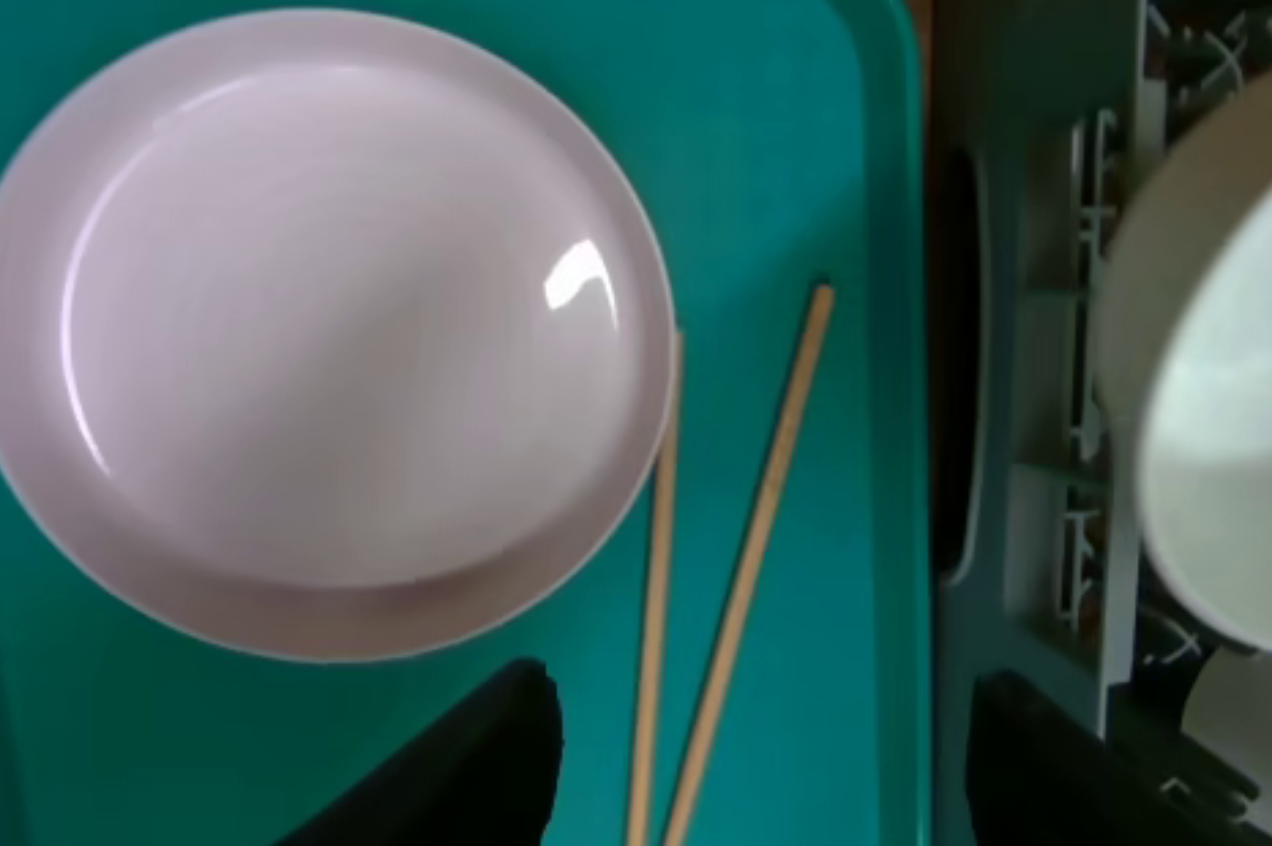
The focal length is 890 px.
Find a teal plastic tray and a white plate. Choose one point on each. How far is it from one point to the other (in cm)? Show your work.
Teal plastic tray: pixel (137, 751), depth: about 27.0 cm
White plate: pixel (318, 317), depth: about 26.3 cm
Difference in the image plane: about 14.6 cm
Depth difference = 27.0 - 26.3 = 0.7 cm
Distance = sqrt(difference in the image plane^2 + depth difference^2) = sqrt(14.6^2 + 0.7^2) = 14.6 cm
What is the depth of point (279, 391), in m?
0.263
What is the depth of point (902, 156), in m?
0.297
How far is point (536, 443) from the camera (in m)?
0.284
